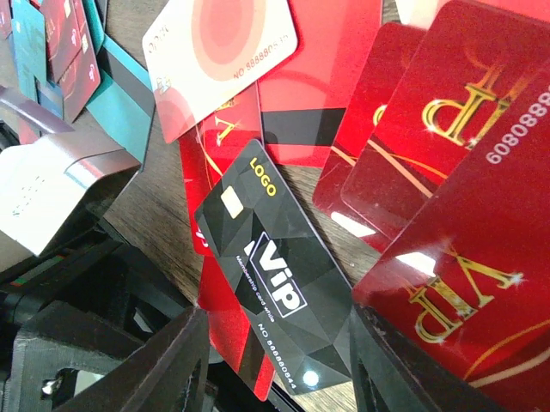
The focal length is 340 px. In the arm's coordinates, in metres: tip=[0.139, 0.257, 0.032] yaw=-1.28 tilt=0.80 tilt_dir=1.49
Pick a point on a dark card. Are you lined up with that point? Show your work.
Dark card: at (285, 278)
Where the gripper would land, going straight down: (322, 302)
Offset right in the image ≈ -0.015 m
Offset up in the image ≈ 0.005 m
Image right, in the arm's axes = (cos(yaw), sin(yaw)) = (cos(-1.28), sin(-1.28)) = (0.287, -0.958)
Image up, in the arm's axes = (-sin(yaw), cos(yaw)) = (0.958, 0.287)
Move = offset right × image right + offset up × image up = -0.015 × (0.287, -0.958) + 0.005 × (0.958, 0.287) = (0.000, 0.016) m
Target = tip + move = (0.139, 0.257) + (0.000, 0.016) = (0.139, 0.273) m
Length of the move = √(0.000² + 0.016²) = 0.016 m
Lined up (within 0.02 m)? 0.016 < 0.02, so yes
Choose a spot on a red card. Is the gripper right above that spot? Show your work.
Red card: at (470, 68)
Where the gripper would land, going straight down: (322, 302)
Offset right in the image ≈ 0.039 m
Offset up in the image ≈ 0.068 m
Image right, in the arm's axes = (cos(yaw), sin(yaw)) = (cos(-1.28), sin(-1.28)) = (0.287, -0.958)
Image up, in the arm's axes = (-sin(yaw), cos(yaw)) = (0.958, 0.287)
Move = offset right × image right + offset up × image up = 0.039 × (0.287, -0.958) + 0.068 × (0.958, 0.287) = (0.076, -0.018) m
Target = tip + move = (0.139, 0.257) + (0.076, -0.018) = (0.215, 0.239) m
Length of the move = √(0.076² + (-0.018)²) = 0.078 m
Lined up (within 0.02 m)? 0.078 ≥ 0.02, so no
